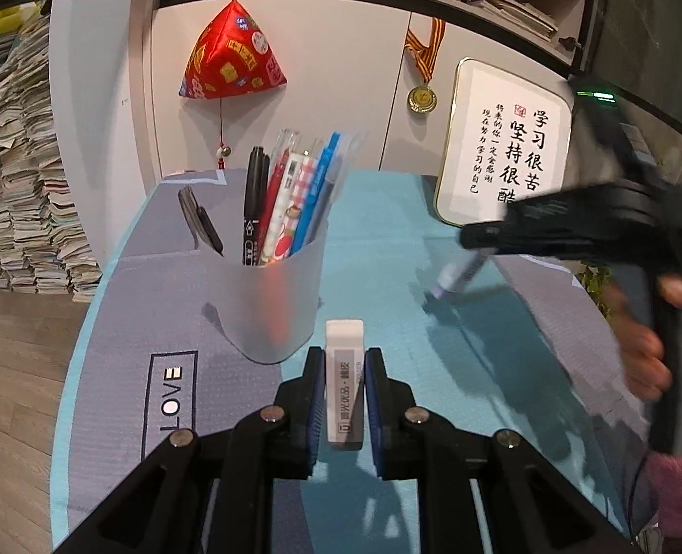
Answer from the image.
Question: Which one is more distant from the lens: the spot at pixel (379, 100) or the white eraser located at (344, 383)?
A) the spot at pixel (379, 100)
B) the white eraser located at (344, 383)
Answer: A

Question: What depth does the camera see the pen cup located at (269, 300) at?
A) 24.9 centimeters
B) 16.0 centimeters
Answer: B

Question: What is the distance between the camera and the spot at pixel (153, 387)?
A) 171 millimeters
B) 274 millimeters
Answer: A

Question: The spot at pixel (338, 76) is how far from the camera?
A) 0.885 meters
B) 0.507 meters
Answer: B

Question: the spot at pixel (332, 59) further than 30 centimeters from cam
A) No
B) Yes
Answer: B

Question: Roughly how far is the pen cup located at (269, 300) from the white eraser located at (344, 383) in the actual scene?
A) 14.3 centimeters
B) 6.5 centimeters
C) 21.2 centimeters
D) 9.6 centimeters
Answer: B

